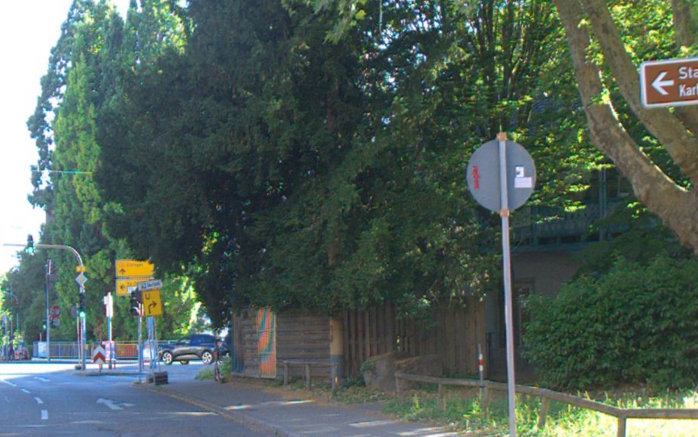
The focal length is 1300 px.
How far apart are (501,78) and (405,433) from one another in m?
17.2

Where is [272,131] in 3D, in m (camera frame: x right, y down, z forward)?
(-1.60, -1.73, 27.33)

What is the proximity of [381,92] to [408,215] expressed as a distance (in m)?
3.18

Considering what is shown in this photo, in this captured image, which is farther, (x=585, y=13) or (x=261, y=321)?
(x=261, y=321)

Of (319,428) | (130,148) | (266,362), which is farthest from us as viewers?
(130,148)

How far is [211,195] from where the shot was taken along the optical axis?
1267 inches

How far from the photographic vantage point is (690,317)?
24983 mm

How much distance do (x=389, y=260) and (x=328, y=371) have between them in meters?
3.18

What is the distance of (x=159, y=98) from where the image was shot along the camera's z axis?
3077 centimetres

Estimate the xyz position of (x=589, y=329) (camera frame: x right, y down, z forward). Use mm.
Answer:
(4455, 2000, 24901)

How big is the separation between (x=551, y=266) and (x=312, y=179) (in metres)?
12.7

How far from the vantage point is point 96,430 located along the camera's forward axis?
1981 centimetres

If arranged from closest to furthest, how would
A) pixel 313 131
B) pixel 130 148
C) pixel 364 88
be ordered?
pixel 313 131 < pixel 364 88 < pixel 130 148

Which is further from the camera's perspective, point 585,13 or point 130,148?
point 130,148

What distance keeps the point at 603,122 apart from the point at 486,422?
781 cm

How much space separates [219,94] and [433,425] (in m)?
14.5

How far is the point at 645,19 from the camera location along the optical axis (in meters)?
29.1

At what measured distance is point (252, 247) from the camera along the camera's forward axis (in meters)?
33.5

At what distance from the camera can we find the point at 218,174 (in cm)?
3164

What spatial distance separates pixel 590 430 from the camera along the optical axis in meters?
14.4

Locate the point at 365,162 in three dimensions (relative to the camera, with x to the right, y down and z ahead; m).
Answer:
(0.34, -1.15, 28.73)

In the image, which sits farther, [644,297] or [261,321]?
[261,321]

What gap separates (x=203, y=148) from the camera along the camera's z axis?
1083 inches
